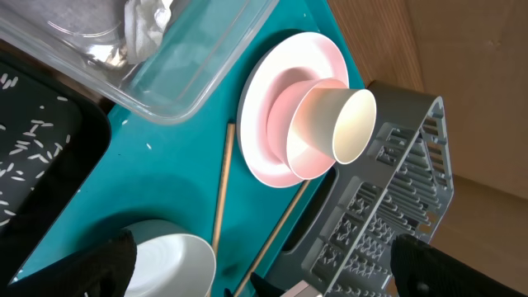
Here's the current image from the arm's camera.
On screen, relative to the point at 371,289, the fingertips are higher.
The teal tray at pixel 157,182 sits 18.3 centimeters from the gripper's fingertips.
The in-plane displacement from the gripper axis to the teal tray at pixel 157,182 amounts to 10.0 centimeters left and 6.5 centimeters down.
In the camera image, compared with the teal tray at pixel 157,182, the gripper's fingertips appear lower.
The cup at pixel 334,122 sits 17.4 centimeters from the gripper's fingertips.
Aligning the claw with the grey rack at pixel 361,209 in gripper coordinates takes 13.8 centimeters right and 17.1 centimeters down.
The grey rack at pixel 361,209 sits 32.1 centimeters from the gripper's fingertips.
